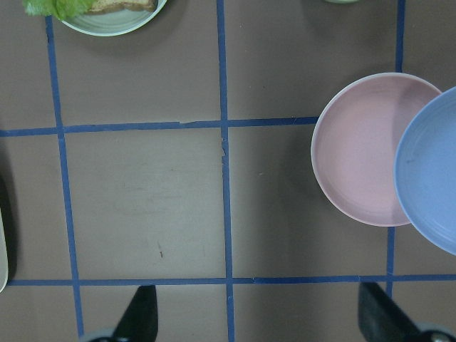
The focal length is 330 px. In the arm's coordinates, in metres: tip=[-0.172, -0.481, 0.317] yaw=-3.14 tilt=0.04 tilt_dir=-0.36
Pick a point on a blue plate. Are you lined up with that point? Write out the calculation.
Blue plate: at (425, 164)
Where the gripper would land: (248, 189)
Error right in the image ~ 0.220 m
Error up in the image ~ 0.037 m
Image right, in the arm's axes = (cos(yaw), sin(yaw)) = (cos(-3.14), sin(-3.14)) = (-1.000, -0.002)
Image up, in the arm's axes = (-sin(yaw), cos(yaw)) = (0.002, -1.000)
Move = error right * image right + error up * image up = 0.220 * (-1.000, -0.002) + 0.037 * (0.002, -1.000) = (-0.220, -0.037) m
Goal = tip + move = (-0.172, -0.481) + (-0.220, -0.037) = (-0.392, -0.518) m
Length of the move = sqrt((-0.220)**2 + (-0.037)**2) = 0.223 m
Lined up (within 0.02 m)? 0.223 >= 0.02, so no
